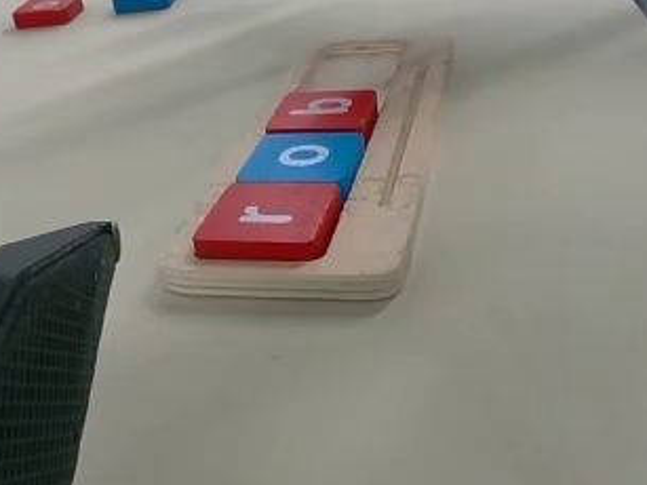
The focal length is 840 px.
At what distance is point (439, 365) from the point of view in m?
0.17

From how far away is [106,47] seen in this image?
1.247 feet

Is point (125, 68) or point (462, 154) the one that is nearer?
point (462, 154)

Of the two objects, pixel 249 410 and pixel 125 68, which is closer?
pixel 249 410

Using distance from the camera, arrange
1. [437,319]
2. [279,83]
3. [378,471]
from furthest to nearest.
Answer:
1. [279,83]
2. [437,319]
3. [378,471]

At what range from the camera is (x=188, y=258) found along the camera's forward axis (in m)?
0.20

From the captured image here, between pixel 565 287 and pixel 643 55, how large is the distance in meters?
0.15

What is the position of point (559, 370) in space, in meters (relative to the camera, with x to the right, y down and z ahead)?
(0.045, 0.024, 0.159)

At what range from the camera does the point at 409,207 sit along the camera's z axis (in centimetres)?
20.6

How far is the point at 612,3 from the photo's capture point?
0.34m

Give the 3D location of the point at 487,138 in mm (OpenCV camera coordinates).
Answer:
(51, -33, 255)

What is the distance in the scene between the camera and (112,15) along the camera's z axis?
16.86 inches

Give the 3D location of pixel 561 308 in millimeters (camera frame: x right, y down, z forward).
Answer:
(51, 14, 177)

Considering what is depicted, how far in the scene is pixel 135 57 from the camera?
1.182 ft

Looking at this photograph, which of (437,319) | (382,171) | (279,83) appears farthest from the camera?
(279,83)

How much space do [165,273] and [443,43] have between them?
0.16 meters

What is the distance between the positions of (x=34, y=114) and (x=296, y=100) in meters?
0.12

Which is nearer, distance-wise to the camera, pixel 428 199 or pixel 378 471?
pixel 378 471

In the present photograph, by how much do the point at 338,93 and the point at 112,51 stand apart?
15.0 centimetres

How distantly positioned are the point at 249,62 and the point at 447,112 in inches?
3.87

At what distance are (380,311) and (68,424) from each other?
0.349 ft

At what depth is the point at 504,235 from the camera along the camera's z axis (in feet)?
0.68

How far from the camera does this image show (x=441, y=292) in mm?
189
